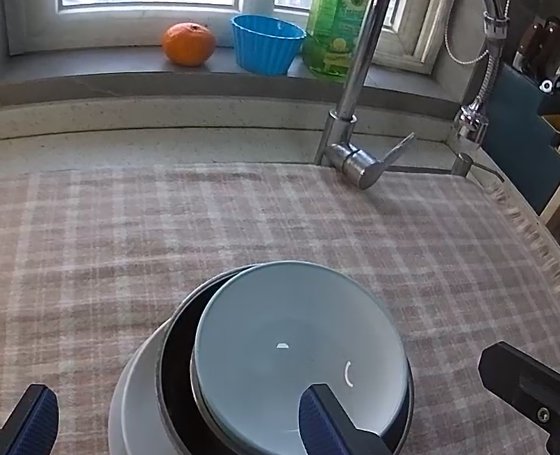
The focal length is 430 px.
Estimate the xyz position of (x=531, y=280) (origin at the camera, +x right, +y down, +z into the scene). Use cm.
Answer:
(35.7, 6.0, 52.2)

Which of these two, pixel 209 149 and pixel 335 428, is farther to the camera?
pixel 209 149

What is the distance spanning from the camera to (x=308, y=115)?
0.678 metres

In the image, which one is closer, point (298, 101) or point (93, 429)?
point (93, 429)

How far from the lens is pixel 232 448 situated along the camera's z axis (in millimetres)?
169

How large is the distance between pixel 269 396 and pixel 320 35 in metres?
0.591

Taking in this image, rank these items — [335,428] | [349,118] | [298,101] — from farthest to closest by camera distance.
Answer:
[298,101], [349,118], [335,428]

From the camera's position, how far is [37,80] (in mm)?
496

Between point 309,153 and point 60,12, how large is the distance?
0.447 metres

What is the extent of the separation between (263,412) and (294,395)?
2.2 cm

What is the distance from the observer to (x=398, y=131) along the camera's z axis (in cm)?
75.3

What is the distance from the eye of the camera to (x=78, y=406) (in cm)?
26.4

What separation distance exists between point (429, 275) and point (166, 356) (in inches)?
13.68

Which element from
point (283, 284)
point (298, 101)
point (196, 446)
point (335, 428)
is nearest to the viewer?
point (335, 428)

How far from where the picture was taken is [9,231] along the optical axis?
0.359 meters

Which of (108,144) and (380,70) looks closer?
(108,144)

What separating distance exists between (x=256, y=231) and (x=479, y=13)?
2.074 feet

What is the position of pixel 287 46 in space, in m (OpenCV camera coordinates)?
(0.022, -0.260, 0.584)

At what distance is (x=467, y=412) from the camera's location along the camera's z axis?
350 millimetres

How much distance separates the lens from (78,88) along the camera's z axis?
1.732 feet

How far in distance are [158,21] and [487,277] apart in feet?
1.960

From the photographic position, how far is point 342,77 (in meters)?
0.681

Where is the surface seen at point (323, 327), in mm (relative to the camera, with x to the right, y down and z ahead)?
(25, 54, 229)
